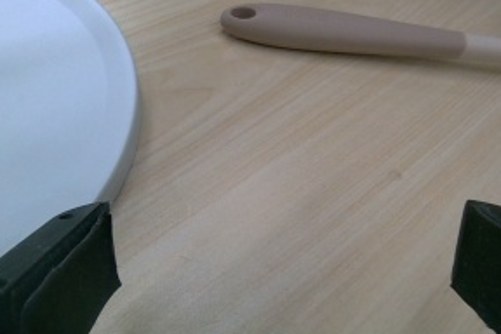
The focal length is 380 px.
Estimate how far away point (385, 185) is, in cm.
16.6
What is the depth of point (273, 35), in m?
0.196
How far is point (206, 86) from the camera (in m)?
0.181
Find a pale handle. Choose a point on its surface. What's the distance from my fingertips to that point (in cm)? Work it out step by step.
Where the fingertips would meet: pixel (279, 218), depth ≈ 11.4 cm
Pale handle: pixel (279, 25), depth ≈ 19.5 cm
Forward = object depth - fingertip depth = 19.5 - 11.4 = 8.1 cm
Right of the fingertips ≈ 0.7 cm
Down from the fingertips ≈ -9.5 cm
Total distance = √(forward² + right² + down²) = √(8.1² + 0.7² + (-9.5)²) = 12.5 cm
